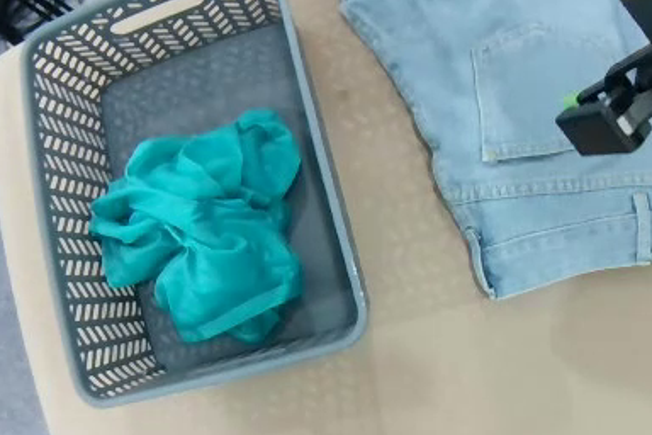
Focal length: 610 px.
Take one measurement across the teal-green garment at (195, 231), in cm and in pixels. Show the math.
Actual span ≈ 16.1 cm
Edge pixels: (194, 137), (197, 341)
Span in pixels = √((197 − 194)² + (341 − 137)²) = 204 px
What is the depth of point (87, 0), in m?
1.44
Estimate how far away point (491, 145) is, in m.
0.48
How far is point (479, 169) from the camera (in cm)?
47.5
